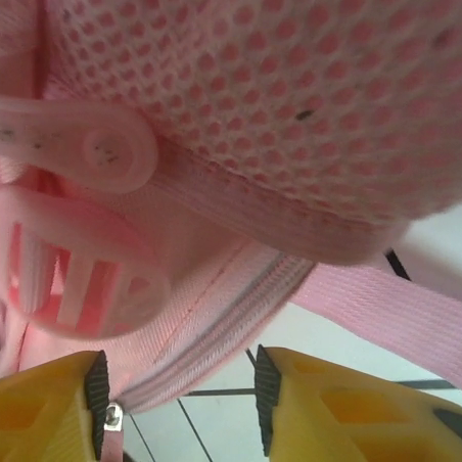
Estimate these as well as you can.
fingertip approach distance the pink webbing strap at pixel (449, 336): 0.04 m
sideways offset of the pink webbing strap at pixel (449, 336) from fingertips: right: 0.09 m
